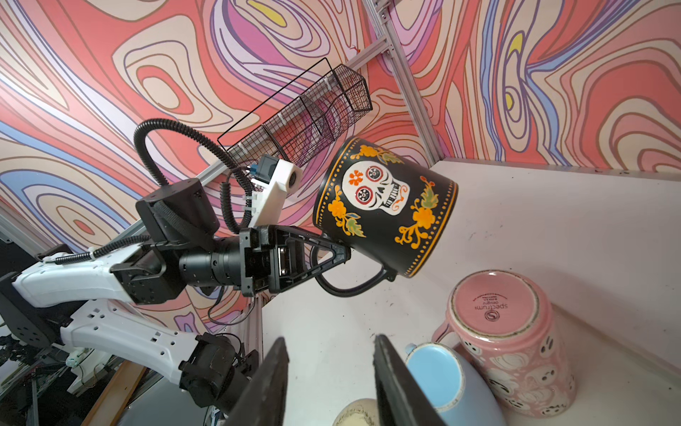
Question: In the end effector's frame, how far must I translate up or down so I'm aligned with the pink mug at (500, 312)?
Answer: 3.6 inches down.

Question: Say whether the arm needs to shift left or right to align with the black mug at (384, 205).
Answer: Right.

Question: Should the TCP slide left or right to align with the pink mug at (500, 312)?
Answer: Right.

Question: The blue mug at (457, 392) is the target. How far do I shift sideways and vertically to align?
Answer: 4.5 inches right and 5.3 inches down.

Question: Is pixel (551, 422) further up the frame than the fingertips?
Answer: No.

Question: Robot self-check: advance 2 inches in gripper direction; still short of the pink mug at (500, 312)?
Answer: Yes.

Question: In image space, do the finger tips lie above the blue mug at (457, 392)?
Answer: Yes.

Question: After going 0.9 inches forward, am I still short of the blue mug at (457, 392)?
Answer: Yes.

